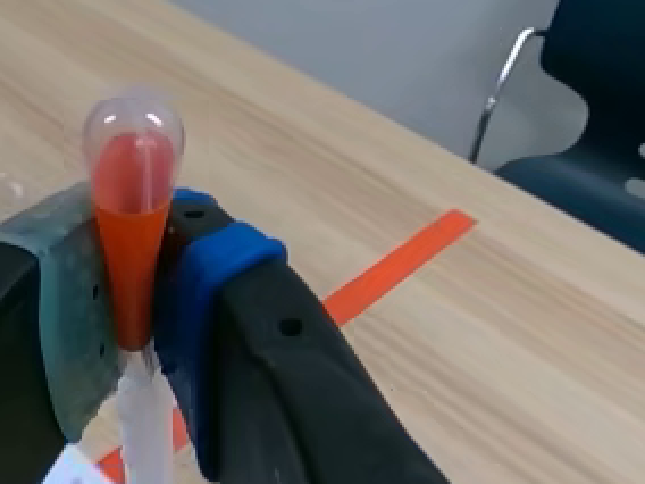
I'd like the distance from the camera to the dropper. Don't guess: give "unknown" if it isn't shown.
10 centimetres.

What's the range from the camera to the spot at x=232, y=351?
9 centimetres.

